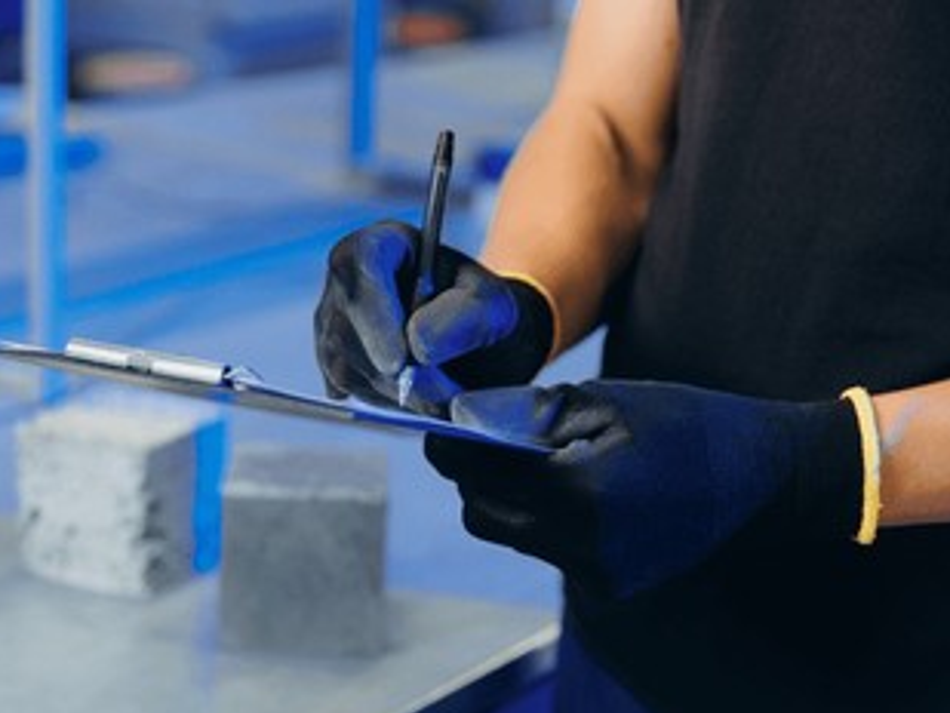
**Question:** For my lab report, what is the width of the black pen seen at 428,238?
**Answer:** approx. 0.01 meters

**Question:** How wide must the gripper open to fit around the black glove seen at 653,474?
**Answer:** approx. 0.10 meters

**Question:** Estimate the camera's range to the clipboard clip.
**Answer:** approx. 1.50 meters

